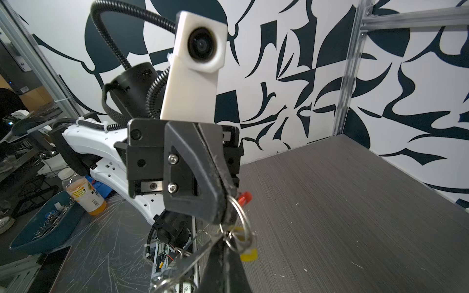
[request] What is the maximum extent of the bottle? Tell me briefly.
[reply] Measured end to end, the bottle is approximately 20.0 centimetres.
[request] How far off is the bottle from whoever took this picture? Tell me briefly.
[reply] The estimated depth of the bottle from the camera is 58.9 centimetres.
